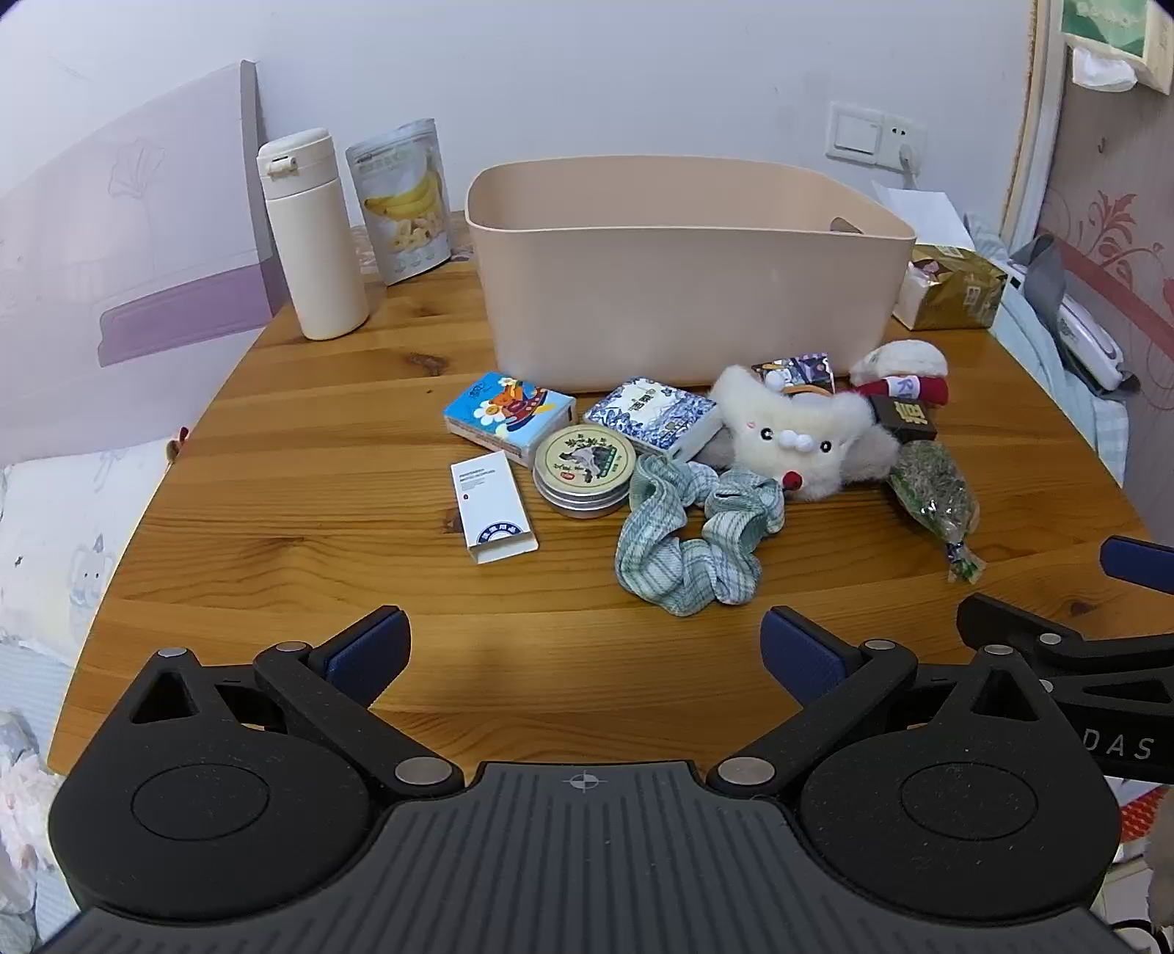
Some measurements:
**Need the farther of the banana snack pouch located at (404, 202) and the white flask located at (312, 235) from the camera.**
the banana snack pouch

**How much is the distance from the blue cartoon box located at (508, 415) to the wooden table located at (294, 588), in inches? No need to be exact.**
around 6 in

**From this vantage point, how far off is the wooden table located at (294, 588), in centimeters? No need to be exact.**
around 24 cm

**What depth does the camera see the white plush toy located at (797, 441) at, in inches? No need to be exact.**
around 10 in

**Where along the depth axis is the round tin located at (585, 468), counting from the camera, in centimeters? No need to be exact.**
around 27 cm

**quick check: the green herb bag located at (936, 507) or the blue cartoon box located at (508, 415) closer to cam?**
the green herb bag

